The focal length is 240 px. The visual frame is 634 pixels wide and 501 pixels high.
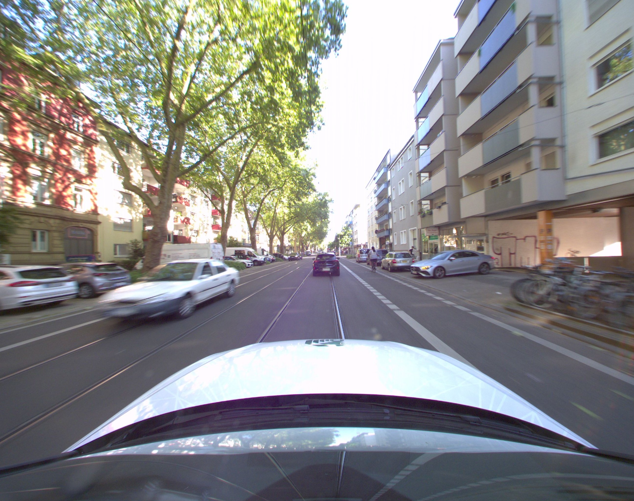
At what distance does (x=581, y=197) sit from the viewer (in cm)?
1010

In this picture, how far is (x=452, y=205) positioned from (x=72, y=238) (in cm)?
3133

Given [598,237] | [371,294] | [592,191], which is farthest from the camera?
[598,237]

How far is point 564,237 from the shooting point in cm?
1576

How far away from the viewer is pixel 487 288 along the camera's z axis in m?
9.12

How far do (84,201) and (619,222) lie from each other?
37196mm

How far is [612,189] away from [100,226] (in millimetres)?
34469

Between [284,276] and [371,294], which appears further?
[284,276]

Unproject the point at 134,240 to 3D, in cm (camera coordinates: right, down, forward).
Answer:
(-2065, -90, 2627)

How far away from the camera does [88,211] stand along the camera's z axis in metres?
21.2

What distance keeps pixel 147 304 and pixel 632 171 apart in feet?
51.7

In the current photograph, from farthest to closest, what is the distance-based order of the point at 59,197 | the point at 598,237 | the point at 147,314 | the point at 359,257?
the point at 359,257 → the point at 59,197 → the point at 598,237 → the point at 147,314

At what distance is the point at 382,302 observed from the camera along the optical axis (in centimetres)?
718

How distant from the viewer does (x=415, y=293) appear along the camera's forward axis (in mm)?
8608

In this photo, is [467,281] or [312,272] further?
[312,272]

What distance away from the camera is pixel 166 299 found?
545cm

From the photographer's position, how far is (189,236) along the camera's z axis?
35479mm

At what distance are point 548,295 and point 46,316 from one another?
13.4 m

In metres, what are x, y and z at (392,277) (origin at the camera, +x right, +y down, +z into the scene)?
(4.33, 1.67, 14.36)

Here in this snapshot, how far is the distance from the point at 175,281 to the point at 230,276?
7.47ft

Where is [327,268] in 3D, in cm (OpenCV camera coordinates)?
(35, 112, 1406)

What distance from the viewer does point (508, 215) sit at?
14.1m

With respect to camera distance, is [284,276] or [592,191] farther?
[284,276]
